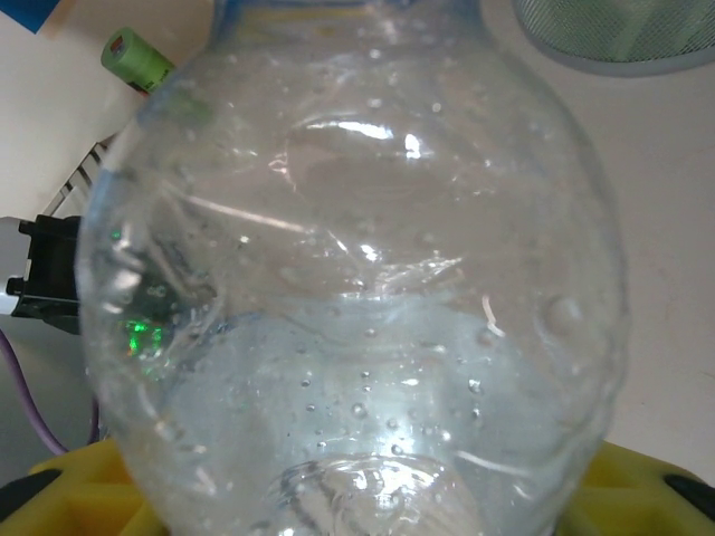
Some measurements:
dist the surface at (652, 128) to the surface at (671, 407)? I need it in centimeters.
18.3 cm.

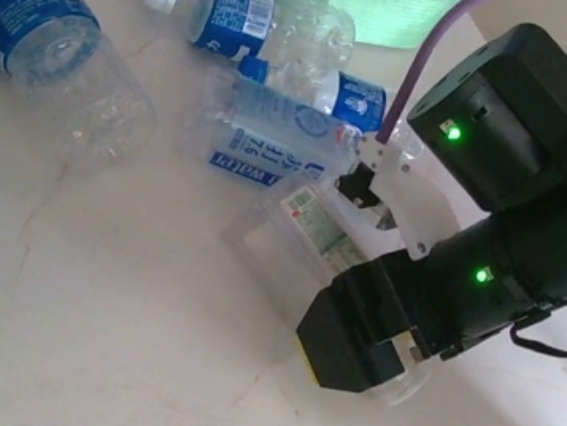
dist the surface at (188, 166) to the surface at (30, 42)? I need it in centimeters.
12.4 cm.

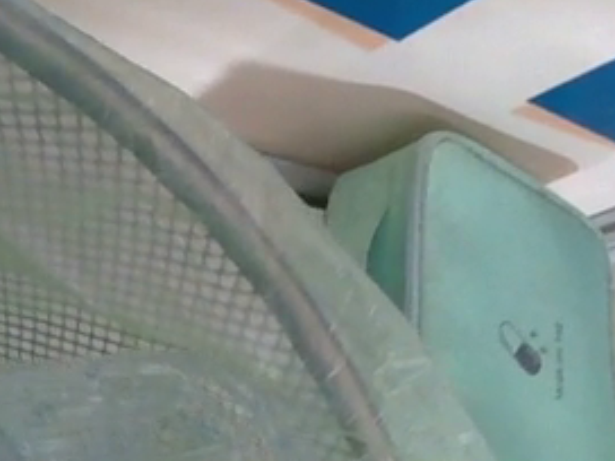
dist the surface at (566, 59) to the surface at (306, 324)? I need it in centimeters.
41.4 cm.

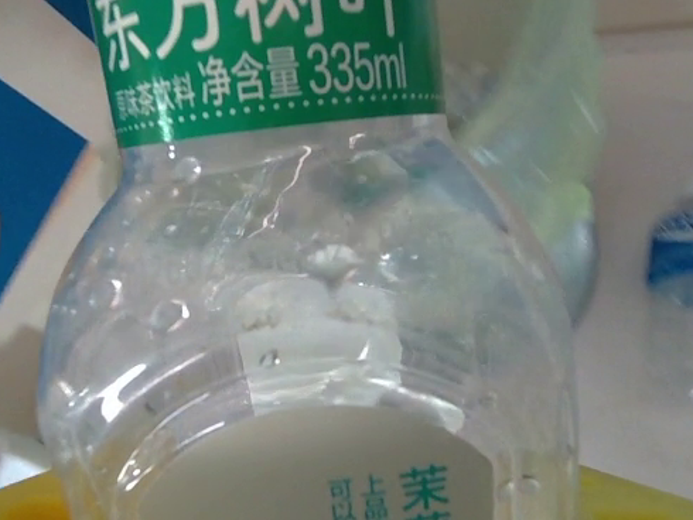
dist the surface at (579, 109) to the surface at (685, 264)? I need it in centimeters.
22.4 cm.

